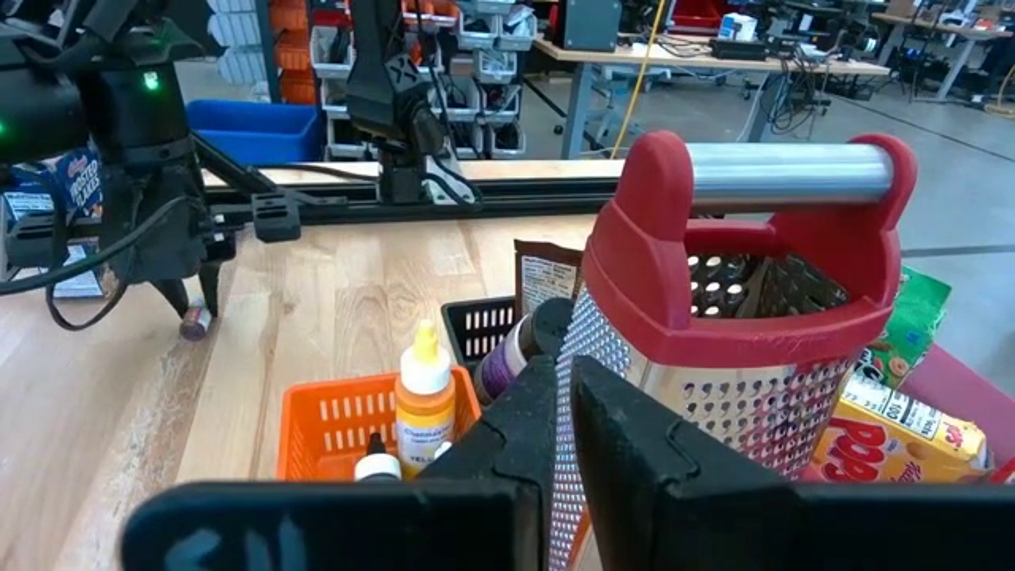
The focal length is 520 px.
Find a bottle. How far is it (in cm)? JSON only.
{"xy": [424, 387], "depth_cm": 28.0}
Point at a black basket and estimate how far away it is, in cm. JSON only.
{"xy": [481, 318], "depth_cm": 40.6}
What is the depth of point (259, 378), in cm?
38.8
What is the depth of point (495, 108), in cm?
215.4
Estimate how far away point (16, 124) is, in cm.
26.3
